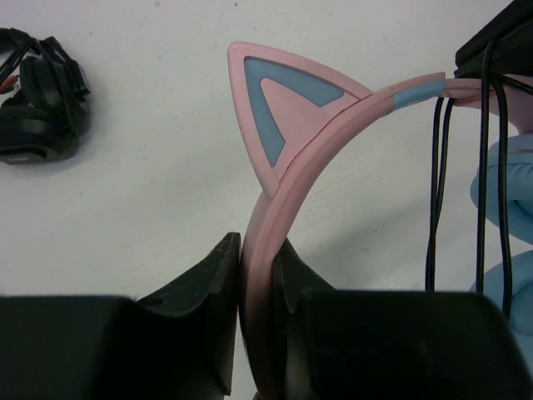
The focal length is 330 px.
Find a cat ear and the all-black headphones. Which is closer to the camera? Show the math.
Cat ear: at (287, 95), depth ~ 11.1 cm
All-black headphones: at (45, 117), depth ~ 33.8 cm
Compare the depths: 11.1 < 33.8
Answer: cat ear
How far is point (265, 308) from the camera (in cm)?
11.2
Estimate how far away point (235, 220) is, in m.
0.39
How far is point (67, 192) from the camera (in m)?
0.39
